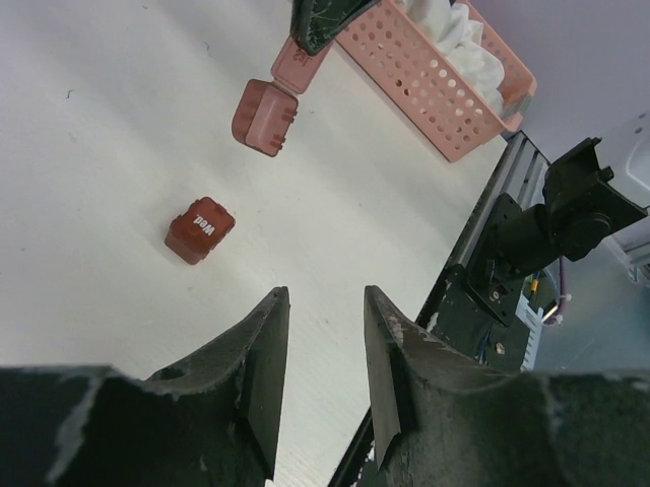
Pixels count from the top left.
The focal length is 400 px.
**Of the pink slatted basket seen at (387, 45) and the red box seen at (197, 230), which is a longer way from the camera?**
the pink slatted basket

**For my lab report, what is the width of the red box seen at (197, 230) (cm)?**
~2.8 centimetres

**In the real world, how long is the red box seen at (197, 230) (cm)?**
~4.2 centimetres

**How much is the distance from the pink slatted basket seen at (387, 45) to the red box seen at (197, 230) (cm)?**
~33.3 centimetres

